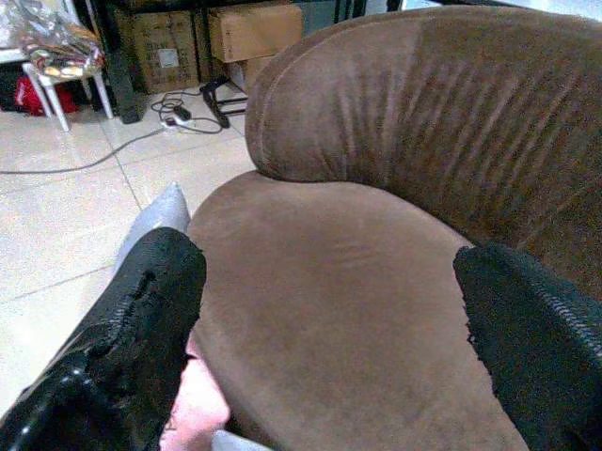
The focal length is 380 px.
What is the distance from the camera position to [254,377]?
491 mm

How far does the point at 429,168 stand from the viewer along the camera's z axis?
75.1 centimetres

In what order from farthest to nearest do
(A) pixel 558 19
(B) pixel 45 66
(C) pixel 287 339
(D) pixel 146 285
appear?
(B) pixel 45 66 → (A) pixel 558 19 → (C) pixel 287 339 → (D) pixel 146 285

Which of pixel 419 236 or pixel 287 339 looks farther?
pixel 419 236

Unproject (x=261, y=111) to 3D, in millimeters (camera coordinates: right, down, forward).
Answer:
(-78, -227, 774)

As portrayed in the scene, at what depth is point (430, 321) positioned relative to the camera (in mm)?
554

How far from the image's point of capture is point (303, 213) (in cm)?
72.5

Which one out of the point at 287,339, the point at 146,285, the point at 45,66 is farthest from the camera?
the point at 45,66

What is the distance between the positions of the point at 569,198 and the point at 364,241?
1.036 feet

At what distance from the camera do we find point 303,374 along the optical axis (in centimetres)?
48.3

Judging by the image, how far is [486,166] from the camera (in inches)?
26.34

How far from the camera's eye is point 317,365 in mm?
491

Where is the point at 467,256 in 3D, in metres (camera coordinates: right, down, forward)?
(0.045, 0.009, 0.102)

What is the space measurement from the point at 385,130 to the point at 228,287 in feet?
1.481

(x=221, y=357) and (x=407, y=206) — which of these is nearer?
(x=221, y=357)

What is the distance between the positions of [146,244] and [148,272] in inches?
0.55

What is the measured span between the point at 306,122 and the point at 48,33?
1390 mm

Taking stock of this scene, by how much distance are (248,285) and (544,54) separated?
1.993 feet

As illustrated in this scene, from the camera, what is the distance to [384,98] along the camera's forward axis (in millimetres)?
763

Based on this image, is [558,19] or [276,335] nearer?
[276,335]

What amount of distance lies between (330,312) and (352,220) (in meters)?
0.227

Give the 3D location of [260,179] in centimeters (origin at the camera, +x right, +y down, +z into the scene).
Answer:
(-8.9, -9.5, 84.3)

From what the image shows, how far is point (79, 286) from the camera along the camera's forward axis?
3.563 feet
